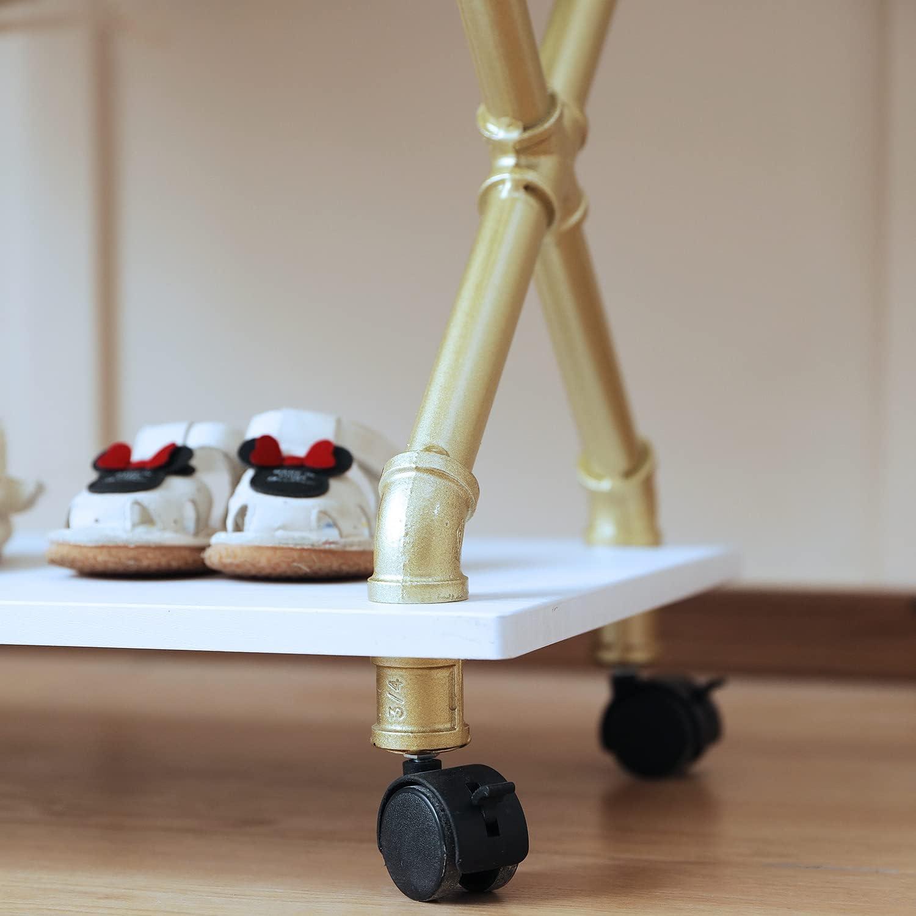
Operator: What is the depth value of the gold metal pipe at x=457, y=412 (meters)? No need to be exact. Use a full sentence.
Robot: The depth of the gold metal pipe at x=457, y=412 is 0.76 meters.
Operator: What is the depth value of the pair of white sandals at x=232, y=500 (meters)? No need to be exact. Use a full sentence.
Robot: From the lens, the pair of white sandals at x=232, y=500 is about 0.81 meters away.
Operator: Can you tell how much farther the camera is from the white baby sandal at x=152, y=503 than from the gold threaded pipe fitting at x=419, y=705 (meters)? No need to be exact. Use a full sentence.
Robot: The white baby sandal at x=152, y=503 is farther from the camera than the gold threaded pipe fitting at x=419, y=705 by 0.11 meters.
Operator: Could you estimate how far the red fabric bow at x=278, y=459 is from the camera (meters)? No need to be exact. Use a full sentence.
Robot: The camera depth at the red fabric bow at x=278, y=459 is 0.82 meters.
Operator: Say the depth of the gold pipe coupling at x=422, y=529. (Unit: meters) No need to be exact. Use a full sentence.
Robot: The gold pipe coupling at x=422, y=529 appears at a camera distance of 0.72 meters.
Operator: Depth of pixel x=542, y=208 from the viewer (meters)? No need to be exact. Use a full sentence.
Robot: Pixel x=542, y=208 lies at roughly 0.85 meters from the camera.
